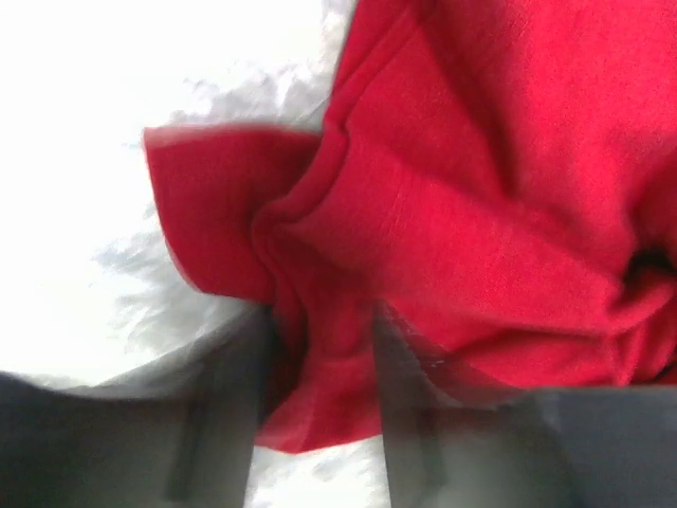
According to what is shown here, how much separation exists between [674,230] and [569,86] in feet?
0.26

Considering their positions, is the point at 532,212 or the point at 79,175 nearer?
the point at 79,175

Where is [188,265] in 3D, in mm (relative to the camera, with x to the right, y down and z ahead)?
(-48, 3, 134)

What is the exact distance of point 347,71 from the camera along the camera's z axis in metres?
0.12

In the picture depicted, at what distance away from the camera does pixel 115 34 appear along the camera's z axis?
0.11 meters

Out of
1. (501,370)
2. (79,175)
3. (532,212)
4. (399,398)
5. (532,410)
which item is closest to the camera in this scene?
(532,410)

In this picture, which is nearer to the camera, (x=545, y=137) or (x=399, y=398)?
(x=399, y=398)

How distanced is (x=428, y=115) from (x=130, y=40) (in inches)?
3.45

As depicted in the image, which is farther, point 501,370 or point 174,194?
point 501,370

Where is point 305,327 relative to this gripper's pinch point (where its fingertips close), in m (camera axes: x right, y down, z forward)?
(-0.005, 0.007, -0.004)

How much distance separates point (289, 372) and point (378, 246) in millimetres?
63

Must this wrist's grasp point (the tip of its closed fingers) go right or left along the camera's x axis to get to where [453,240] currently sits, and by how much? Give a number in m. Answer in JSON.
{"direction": "right", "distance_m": 0.043}

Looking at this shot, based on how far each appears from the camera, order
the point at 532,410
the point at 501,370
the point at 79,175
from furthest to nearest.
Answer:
the point at 501,370
the point at 79,175
the point at 532,410

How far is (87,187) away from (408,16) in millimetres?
106

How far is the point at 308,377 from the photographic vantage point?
155mm

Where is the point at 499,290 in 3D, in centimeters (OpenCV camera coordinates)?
(5.6, 1.2, 14.2)

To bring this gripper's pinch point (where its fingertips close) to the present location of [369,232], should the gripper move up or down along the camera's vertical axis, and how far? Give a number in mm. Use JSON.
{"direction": "up", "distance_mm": 25}

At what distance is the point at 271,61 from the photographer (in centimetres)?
12.1

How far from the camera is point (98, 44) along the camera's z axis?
0.351 ft

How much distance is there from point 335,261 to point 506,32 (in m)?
0.08

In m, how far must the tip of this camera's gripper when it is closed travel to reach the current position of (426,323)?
0.04

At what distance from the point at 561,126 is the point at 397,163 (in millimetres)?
51

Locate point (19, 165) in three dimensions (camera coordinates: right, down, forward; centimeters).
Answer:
(-8.7, -2.5, 11.2)

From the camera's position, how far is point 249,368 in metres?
0.11

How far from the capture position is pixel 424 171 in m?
0.13

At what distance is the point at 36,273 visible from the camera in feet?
0.41

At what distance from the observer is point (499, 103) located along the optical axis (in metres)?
0.12
